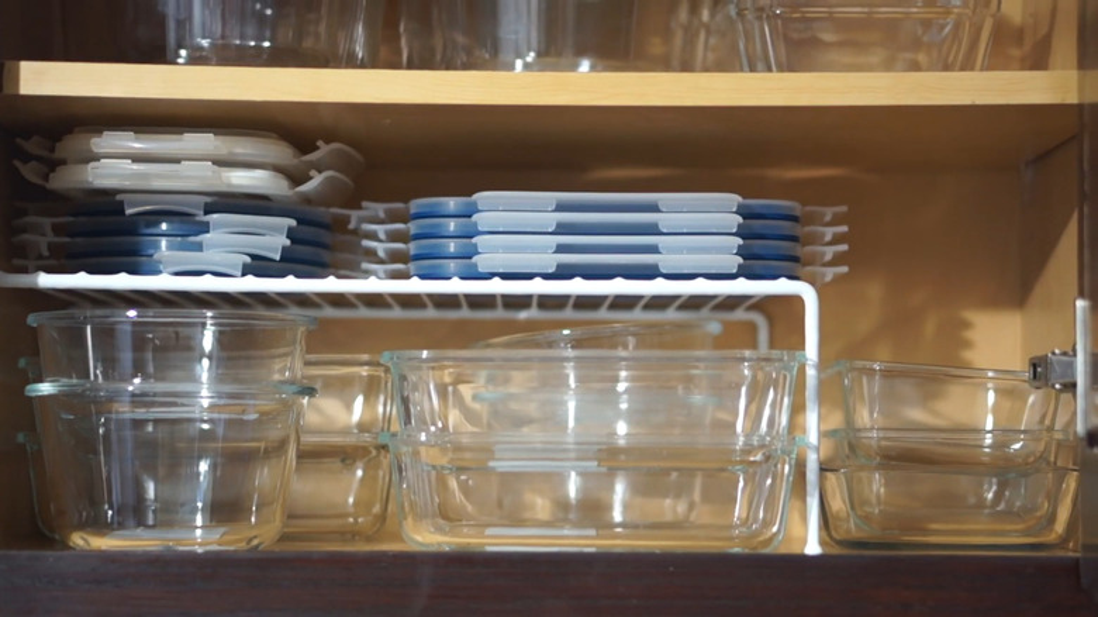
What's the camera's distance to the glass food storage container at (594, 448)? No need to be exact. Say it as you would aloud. ninety-five centimetres
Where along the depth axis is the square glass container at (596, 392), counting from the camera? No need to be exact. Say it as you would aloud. ninety-six centimetres
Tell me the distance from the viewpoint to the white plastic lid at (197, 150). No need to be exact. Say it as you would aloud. ninety-eight centimetres
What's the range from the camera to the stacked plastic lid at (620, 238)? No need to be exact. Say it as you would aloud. ninety-nine centimetres
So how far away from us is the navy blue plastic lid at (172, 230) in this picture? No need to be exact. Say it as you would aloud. ninety-nine centimetres
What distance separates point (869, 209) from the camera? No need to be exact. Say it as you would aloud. one hundred fourteen centimetres
